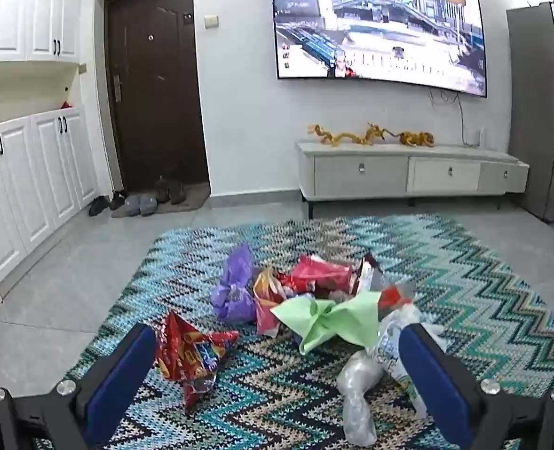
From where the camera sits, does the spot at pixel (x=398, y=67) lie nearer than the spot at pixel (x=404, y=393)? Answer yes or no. no
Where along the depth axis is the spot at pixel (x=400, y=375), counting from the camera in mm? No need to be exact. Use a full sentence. Relative to the camera, the spot at pixel (x=400, y=375) sits at a depth of 194 mm.
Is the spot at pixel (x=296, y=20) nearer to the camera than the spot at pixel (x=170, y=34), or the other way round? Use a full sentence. Looking at the spot at pixel (x=170, y=34) and the spot at pixel (x=296, y=20), what sits nearer the lens is the spot at pixel (x=296, y=20).
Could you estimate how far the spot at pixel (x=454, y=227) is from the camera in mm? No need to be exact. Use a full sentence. The distance from the camera to the spot at pixel (x=454, y=227) comes out to 489 mm.
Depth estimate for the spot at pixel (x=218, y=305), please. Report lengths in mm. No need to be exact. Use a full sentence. The range from the camera to the spot at pixel (x=218, y=305) is 294 mm.
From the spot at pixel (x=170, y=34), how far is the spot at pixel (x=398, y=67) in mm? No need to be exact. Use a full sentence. Between the spot at pixel (x=170, y=34) and the spot at pixel (x=398, y=67), the distance is 1812 mm.
